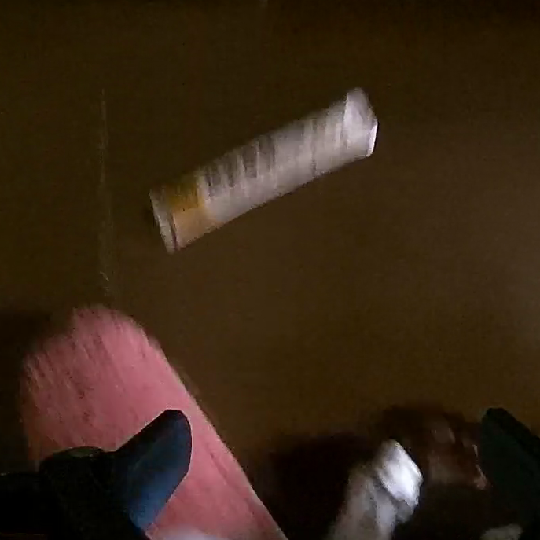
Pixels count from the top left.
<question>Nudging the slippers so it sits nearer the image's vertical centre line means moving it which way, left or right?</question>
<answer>right</answer>
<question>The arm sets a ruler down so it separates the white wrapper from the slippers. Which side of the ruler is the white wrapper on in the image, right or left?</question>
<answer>right</answer>
